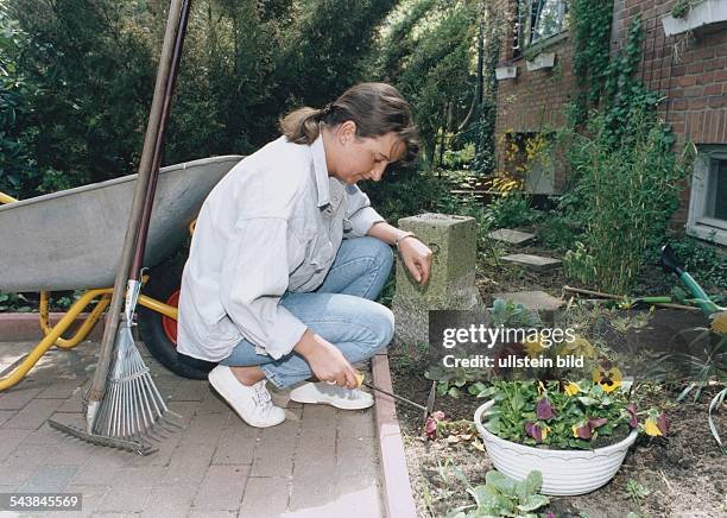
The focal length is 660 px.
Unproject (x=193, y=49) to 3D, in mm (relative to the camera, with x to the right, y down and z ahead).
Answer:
(-908, -1117, 3521)

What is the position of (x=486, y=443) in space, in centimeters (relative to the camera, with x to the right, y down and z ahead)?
(39, 59, 210)

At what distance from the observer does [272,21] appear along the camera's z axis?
11.7ft

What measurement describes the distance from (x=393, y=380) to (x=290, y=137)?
1.22 m

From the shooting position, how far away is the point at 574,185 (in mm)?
5801

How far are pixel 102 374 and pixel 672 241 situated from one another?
12.6 ft

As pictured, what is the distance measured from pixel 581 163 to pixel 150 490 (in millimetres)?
3125

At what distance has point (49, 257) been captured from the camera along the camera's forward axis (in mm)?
2473

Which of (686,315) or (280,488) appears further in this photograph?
(686,315)

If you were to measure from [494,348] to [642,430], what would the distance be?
63 cm

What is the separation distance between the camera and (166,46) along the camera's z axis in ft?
7.83

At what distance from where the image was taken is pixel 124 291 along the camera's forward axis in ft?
7.91

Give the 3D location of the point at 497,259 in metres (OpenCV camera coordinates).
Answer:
(0.89, 0.00, 4.41)

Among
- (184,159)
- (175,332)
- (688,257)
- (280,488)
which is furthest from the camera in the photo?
(688,257)

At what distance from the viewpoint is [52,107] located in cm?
362

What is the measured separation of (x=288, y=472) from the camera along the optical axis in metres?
2.27

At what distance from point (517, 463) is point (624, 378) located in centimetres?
85

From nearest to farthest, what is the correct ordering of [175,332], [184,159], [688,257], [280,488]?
[280,488] → [175,332] → [184,159] → [688,257]

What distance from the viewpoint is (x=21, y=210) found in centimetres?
234

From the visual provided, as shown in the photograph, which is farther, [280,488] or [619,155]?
[619,155]

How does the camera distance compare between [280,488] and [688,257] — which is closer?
[280,488]

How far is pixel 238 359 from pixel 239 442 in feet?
1.12

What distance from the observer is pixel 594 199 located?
3.94 metres
